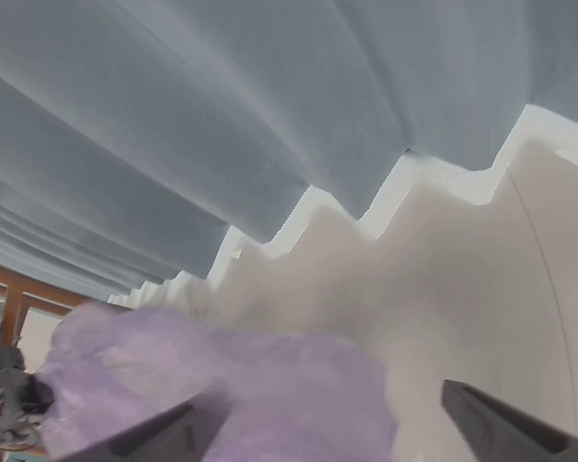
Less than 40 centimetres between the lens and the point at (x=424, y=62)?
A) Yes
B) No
A
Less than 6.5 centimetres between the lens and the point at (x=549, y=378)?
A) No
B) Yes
A
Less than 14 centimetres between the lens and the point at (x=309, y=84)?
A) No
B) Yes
A
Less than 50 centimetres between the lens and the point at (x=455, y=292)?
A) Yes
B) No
A
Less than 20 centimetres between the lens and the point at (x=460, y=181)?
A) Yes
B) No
B
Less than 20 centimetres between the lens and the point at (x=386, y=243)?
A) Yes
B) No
B
